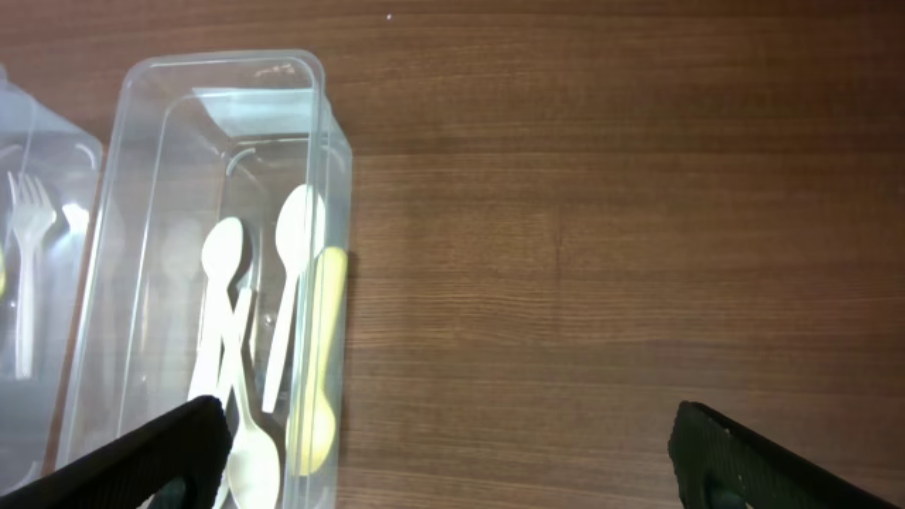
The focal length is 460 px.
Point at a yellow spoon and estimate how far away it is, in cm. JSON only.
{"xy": [318, 422], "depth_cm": 31.6}
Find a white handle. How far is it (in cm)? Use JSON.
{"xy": [269, 395], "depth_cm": 33.4}
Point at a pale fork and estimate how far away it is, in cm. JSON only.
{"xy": [33, 207], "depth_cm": 38.7}
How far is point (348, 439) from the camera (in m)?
0.33
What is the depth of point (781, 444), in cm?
30.1
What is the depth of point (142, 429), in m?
0.07
